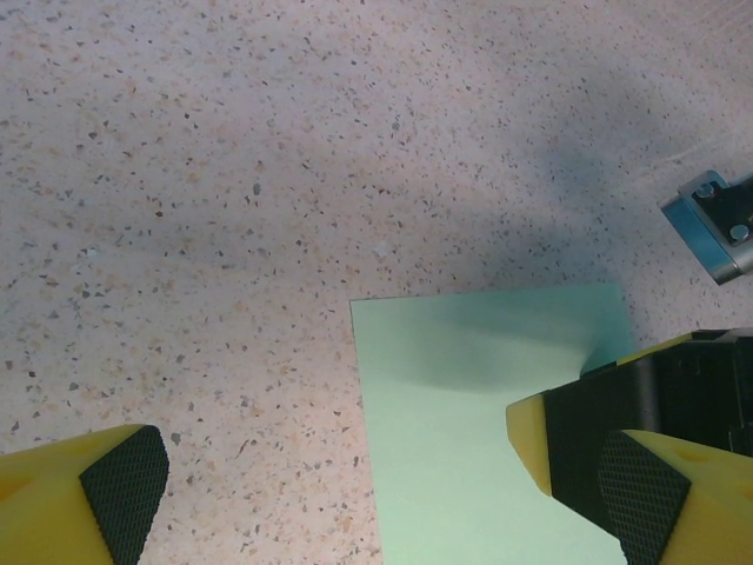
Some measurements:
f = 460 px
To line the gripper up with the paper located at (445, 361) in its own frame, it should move 3 centimetres to the right and 6 centimetres down.
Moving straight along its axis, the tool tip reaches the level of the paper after 12 centimetres.
